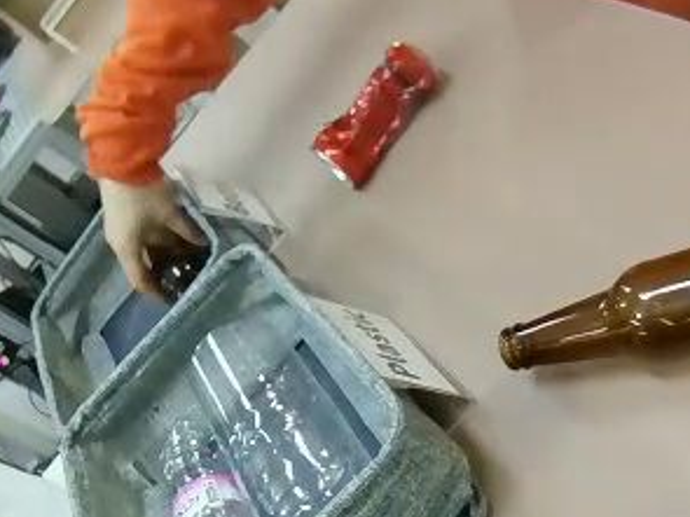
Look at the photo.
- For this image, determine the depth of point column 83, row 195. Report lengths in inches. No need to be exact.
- Its depth is about 102 inches.
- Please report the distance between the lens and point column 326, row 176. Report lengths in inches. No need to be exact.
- Looks like 31 inches.
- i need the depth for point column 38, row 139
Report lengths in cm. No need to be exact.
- It's about 217 centimeters away.
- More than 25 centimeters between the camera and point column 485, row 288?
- Yes.
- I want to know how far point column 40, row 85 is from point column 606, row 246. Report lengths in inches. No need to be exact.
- They're about 87 inches apart.
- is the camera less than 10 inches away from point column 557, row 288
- No.
